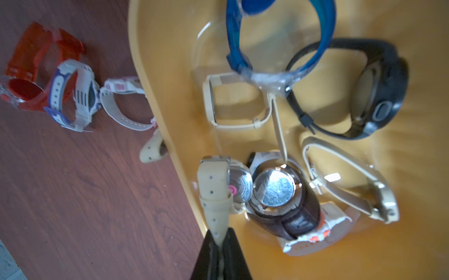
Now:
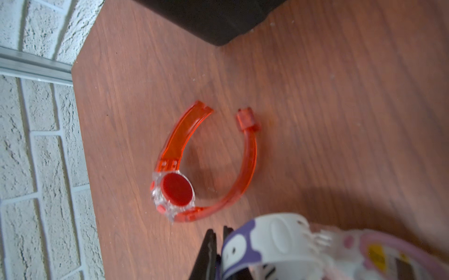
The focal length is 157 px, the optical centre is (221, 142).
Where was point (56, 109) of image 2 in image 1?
out of view
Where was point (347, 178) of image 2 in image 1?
[124, 54]
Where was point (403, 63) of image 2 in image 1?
out of view
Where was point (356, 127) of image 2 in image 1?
[120, 26]
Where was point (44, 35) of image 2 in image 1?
out of view
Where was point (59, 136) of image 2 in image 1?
out of view
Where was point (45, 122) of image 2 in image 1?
out of view
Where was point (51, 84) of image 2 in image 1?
out of view
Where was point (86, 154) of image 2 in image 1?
out of view
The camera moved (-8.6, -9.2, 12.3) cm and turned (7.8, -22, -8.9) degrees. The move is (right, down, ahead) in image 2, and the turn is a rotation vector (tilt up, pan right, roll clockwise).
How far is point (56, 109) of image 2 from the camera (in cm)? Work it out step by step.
In image 1: out of view, so can't triangulate
Depth ≈ 34.9 cm
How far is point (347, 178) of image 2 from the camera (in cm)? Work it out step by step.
In image 1: (124, 54)
Lens distortion: small, but non-square pixels can throw off triangulation
Depth ≈ 8.3 cm
